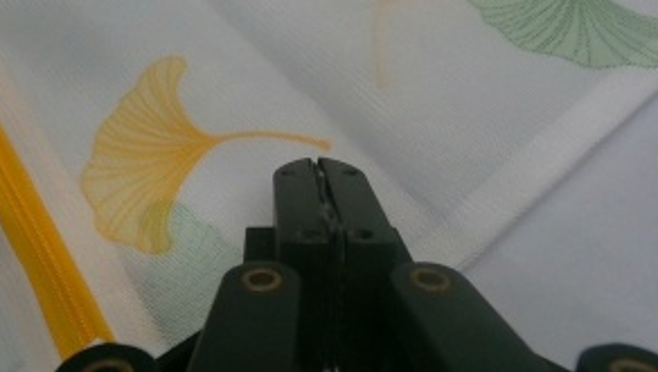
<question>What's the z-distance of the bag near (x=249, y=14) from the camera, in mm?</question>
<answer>136 millimetres</answer>
